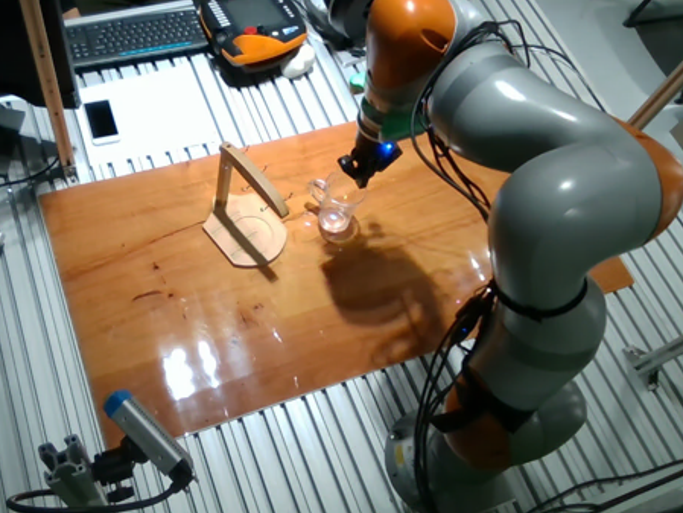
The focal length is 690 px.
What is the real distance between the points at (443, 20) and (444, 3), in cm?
3.4
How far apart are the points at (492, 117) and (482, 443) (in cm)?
44.2
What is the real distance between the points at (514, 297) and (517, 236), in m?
0.111
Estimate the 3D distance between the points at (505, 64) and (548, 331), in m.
0.334
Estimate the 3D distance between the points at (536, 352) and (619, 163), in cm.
25.9
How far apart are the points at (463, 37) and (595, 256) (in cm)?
42.6
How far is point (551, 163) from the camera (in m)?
0.750
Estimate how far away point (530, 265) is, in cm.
75.7
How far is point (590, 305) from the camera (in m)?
0.822
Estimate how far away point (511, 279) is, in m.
0.799
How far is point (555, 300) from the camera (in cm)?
79.3
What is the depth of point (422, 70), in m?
1.020
